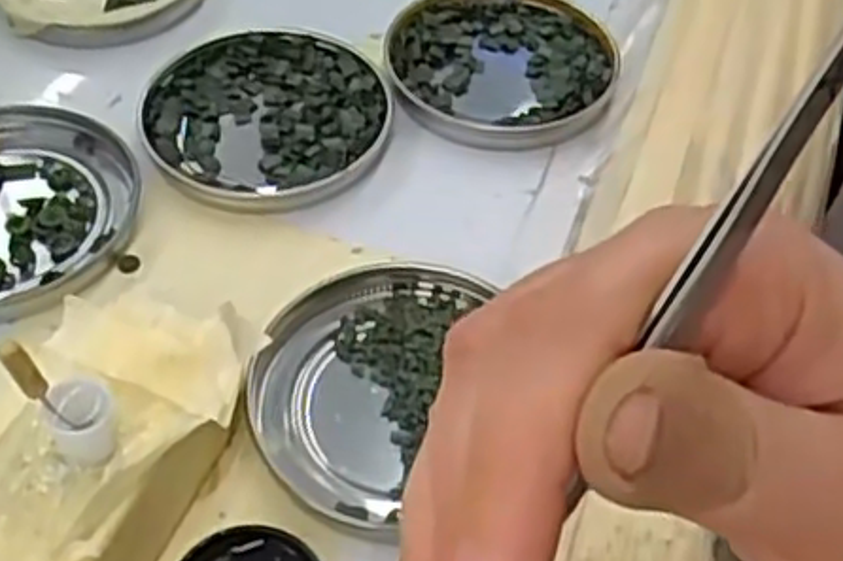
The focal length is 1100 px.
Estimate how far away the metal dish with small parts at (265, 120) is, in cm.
35.8
